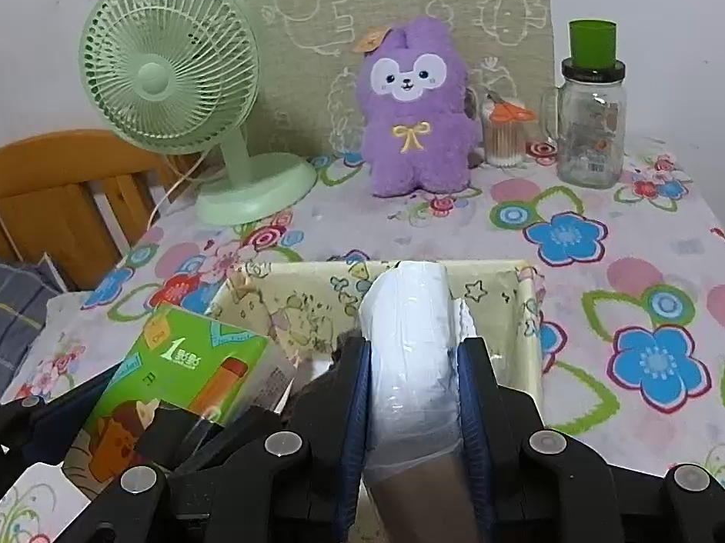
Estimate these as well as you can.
Q: In terms of the image's left and right, which way does the purple plush toy go to reach the tissue pack?
A: left
Q: Which vertical direction in the frame gets the purple plush toy over to the basket at pixel (294, 299)?
A: down
Q: To be placed on the basket at pixel (294, 299), does the cotton-swab pot at pixel (506, 138) have to go down or up in the frame?
A: down
Q: To place the green desk fan at the basket at pixel (294, 299), would a person move it down or up in the picture?
A: down
Q: Okay, so there's the basket at pixel (294, 299). Is the purple plush toy closer to the camera than that, or farther?
A: farther
Q: As the image shows it, is the purple plush toy left or right of the green desk fan?
A: right
Q: What horizontal direction, left or right, takes the basket at pixel (294, 299) to the purple plush toy in this picture?
A: right
